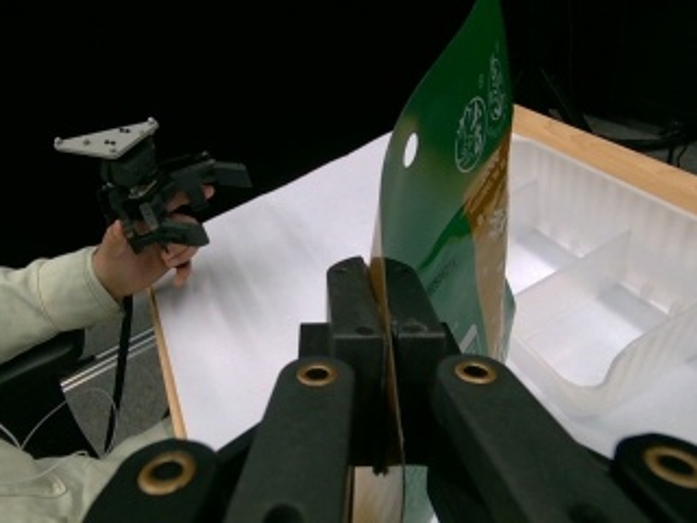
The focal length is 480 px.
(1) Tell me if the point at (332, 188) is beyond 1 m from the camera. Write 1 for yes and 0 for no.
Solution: 0
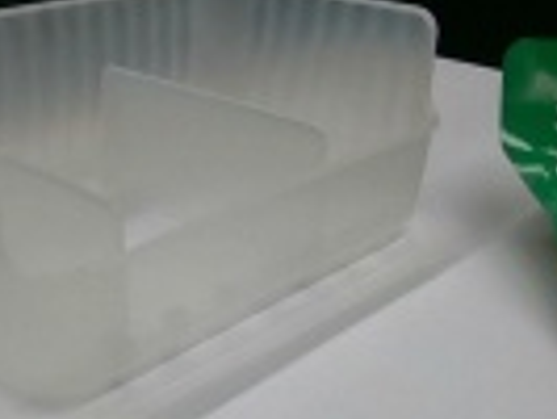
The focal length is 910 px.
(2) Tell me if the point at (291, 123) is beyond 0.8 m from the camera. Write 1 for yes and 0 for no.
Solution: 0
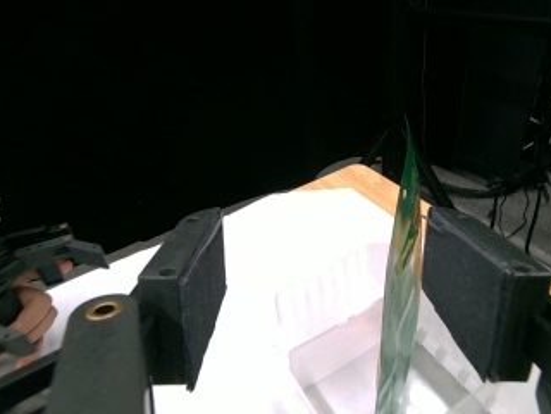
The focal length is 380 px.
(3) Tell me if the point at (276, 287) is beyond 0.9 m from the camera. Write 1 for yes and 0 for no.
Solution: 0
